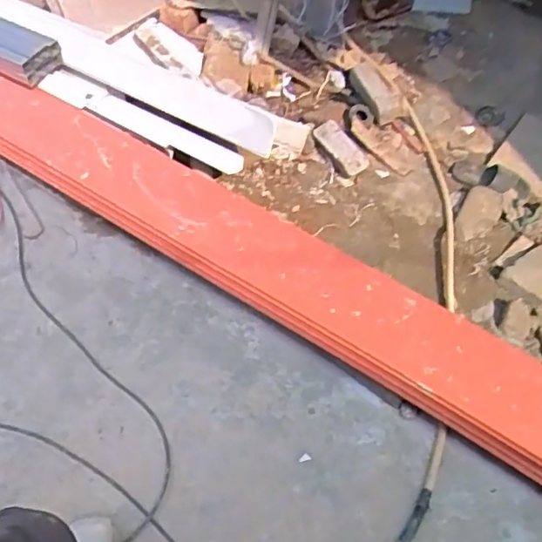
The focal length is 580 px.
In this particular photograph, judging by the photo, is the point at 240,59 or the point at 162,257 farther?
the point at 240,59

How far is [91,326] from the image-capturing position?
4.736ft

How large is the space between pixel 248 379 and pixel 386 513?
16.46 inches

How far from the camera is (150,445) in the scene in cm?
126.1

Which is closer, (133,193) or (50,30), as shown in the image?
(133,193)

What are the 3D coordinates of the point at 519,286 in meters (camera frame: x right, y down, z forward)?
(0.651, 0.040, 1.513)

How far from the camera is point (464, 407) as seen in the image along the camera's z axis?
1.214 m

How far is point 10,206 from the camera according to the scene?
164.4cm

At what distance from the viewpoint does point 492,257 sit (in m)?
1.587

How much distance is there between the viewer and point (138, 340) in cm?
144.0

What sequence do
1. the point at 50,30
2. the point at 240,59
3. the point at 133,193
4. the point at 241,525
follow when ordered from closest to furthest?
1. the point at 241,525
2. the point at 133,193
3. the point at 50,30
4. the point at 240,59

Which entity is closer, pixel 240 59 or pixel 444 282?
pixel 444 282

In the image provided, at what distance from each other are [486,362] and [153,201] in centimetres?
89.5

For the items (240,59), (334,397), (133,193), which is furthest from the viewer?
(240,59)

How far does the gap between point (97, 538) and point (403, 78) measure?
1558 mm

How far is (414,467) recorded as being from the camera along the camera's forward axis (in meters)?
1.254

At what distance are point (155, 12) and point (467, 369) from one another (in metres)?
1.417

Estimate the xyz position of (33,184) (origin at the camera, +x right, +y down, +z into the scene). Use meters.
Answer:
(-0.693, -0.253, 1.688)

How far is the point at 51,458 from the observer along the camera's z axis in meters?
1.256

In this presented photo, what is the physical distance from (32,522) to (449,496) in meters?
0.855

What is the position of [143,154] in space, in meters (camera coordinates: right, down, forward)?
(-0.346, -0.315, 1.566)

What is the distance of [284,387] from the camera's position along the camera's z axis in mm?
1358

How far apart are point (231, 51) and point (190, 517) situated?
54.74 inches
